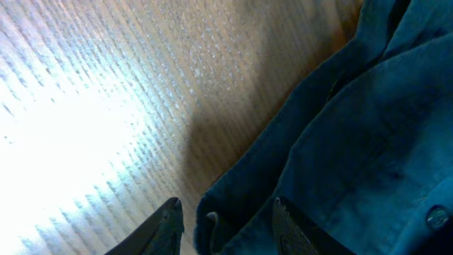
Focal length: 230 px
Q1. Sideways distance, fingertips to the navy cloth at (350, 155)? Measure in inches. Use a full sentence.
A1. To line the gripper up with the navy cloth at (350, 155), it needs to move 2.6 in right.

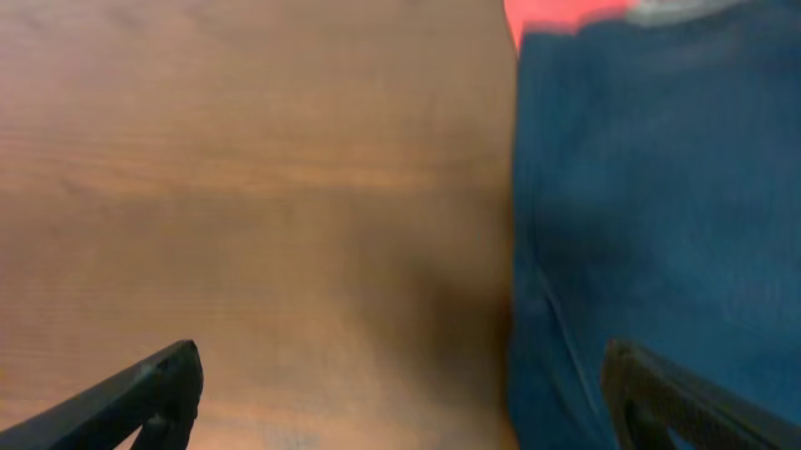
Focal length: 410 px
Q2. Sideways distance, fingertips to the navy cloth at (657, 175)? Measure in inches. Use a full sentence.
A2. To line the gripper up with the navy cloth at (657, 175), it needs to move 6.9 in right.

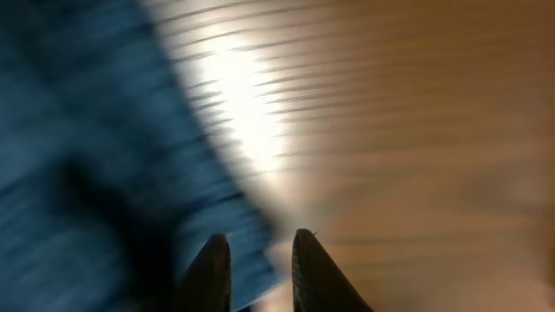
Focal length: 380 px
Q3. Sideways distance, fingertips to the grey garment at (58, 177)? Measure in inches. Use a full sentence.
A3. To line the gripper up with the grey garment at (58, 177), it needs to move 3.7 in left.

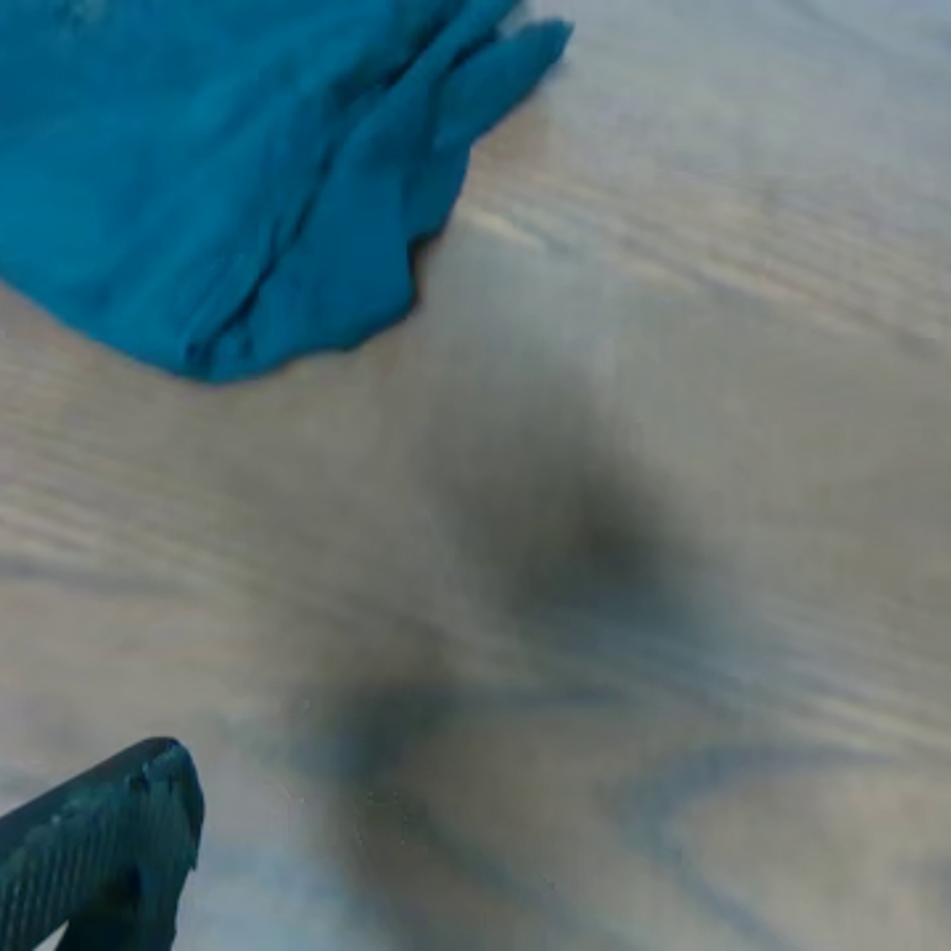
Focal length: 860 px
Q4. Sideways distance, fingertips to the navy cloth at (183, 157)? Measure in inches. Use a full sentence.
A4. To line the gripper up with the navy cloth at (183, 157), it needs to move 6.0 in left.

